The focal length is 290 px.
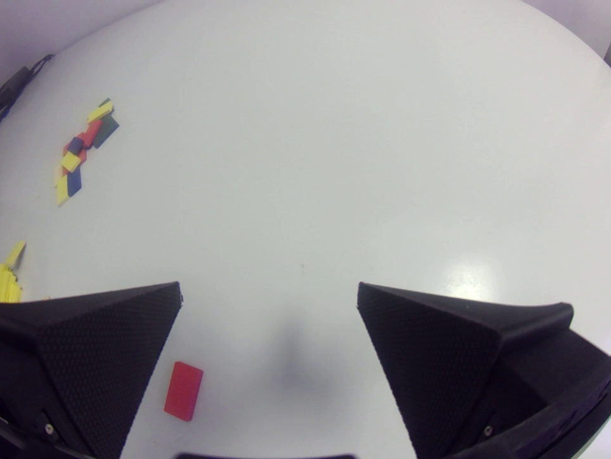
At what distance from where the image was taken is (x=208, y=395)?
16.9cm

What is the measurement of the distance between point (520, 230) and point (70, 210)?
444 mm

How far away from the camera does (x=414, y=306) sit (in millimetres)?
78

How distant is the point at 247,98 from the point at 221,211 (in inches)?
5.03

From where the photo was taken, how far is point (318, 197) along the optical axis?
0.215 metres

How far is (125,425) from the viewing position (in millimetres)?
60

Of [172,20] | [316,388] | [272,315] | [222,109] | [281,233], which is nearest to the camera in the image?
[316,388]

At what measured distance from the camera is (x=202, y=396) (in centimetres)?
16.9

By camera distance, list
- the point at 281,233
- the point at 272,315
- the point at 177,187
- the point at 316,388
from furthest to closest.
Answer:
the point at 177,187
the point at 281,233
the point at 272,315
the point at 316,388

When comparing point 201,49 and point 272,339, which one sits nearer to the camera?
point 272,339

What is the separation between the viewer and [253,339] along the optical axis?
182 mm

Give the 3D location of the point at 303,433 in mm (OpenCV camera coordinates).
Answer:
(3, 130, 154)

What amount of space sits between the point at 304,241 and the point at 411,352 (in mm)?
133

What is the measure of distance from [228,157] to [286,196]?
0.221ft

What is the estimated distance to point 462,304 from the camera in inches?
2.70

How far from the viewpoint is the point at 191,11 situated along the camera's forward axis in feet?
1.326

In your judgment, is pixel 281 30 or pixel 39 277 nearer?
pixel 39 277

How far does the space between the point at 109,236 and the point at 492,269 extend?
0.324 m

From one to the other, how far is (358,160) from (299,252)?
0.086 m

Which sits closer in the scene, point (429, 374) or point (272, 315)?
point (429, 374)

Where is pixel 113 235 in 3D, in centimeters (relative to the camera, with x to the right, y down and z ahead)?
(-17.8, 0.8, 23.0)

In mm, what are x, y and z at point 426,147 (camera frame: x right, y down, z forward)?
(101, -65, 219)

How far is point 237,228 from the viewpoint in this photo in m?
0.215
